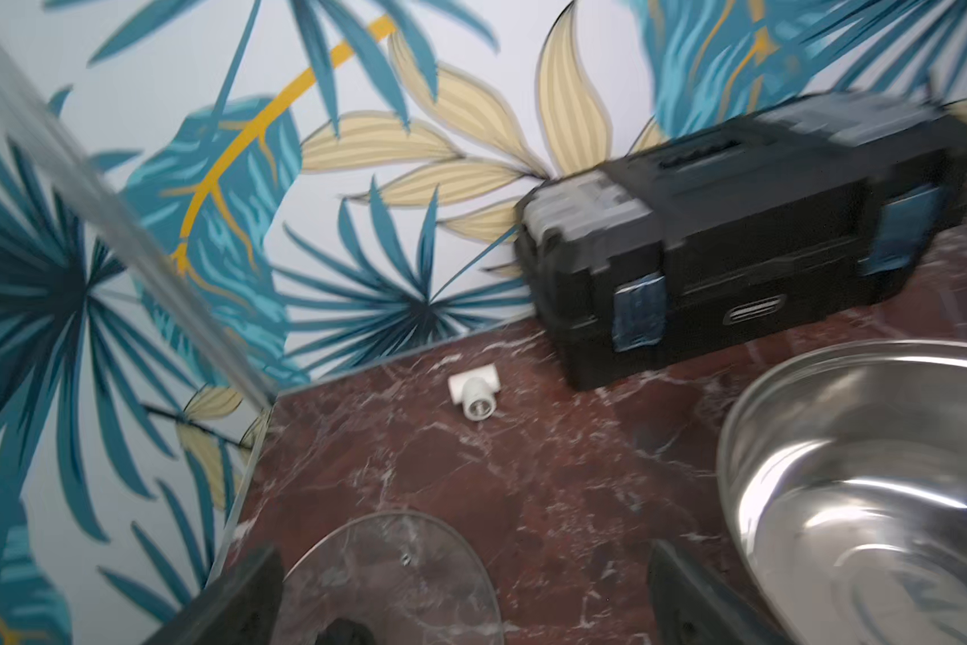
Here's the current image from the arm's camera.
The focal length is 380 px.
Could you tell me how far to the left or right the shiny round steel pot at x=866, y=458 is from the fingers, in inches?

Right: 12.6 in.

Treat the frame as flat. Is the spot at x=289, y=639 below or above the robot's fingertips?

Below.

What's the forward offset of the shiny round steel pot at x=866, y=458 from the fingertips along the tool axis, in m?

Around 0.170 m.

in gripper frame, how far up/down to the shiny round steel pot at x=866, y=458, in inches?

Down: 5.0 in.

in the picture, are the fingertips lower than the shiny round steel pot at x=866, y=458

Yes.

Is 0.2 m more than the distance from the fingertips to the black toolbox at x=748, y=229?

No.

